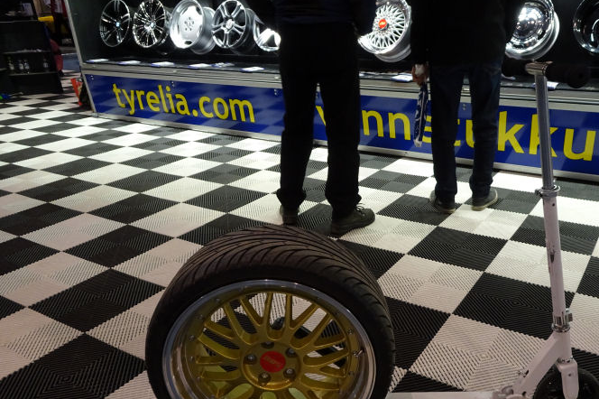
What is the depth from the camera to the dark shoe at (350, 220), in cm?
282.5
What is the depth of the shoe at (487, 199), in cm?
312.7
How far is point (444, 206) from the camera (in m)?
3.06
